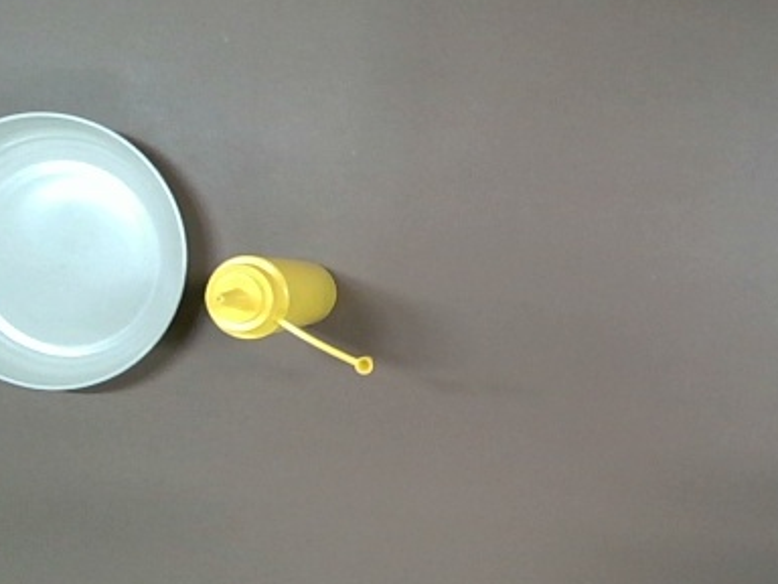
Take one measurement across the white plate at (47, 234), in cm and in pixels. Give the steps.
Real size ≈ 19.7 cm
Edge pixels: (48, 114), (48, 388)
Apparent size = 388 - 114 = 274 px
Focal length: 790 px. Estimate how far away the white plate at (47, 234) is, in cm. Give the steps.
Depth = focal length · real size / apparent size = 790 · 19.7 / 274 = 56.8 cm
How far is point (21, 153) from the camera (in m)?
0.566
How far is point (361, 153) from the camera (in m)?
0.578
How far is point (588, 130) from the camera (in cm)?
57.8
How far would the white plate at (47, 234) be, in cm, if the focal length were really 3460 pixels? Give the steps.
Depth = focal length · real size / apparent size = 3460 · 19.7 / 274 = 248.8 cm
